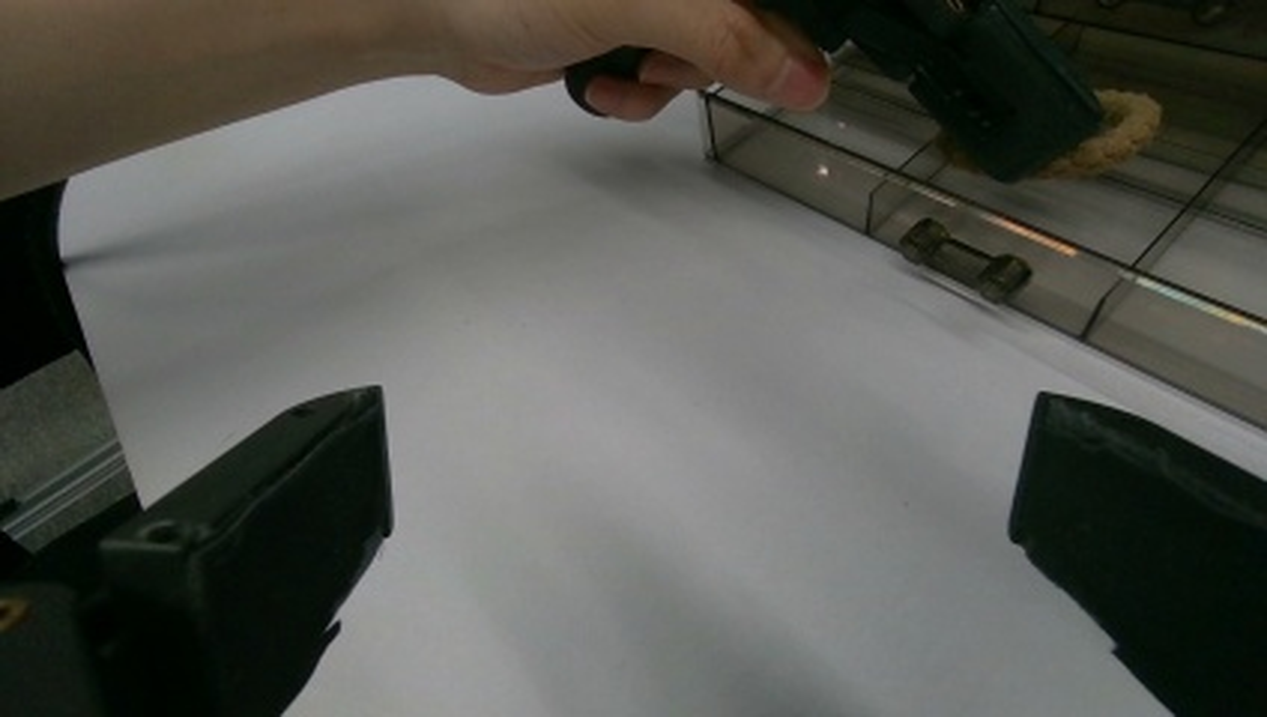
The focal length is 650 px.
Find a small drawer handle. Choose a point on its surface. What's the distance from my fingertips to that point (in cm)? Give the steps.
Where the fingertips would meet: pixel (684, 396), depth ≈ 11.2 cm
Small drawer handle: pixel (990, 276), depth ≈ 17.7 cm
Ahead = object depth − fingertip depth = 17.7 − 11.2 = 6.5 cm
Right of the fingertips ≈ 8.9 cm
Down from the fingertips ≈ -2.9 cm
Total distance = √(ahead² + right² + down²) = √(6.5² + 8.9² + (-2.9)²) = 11.4 cm
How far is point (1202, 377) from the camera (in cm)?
16.2
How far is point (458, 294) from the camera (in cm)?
24.3
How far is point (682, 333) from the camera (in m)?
0.210
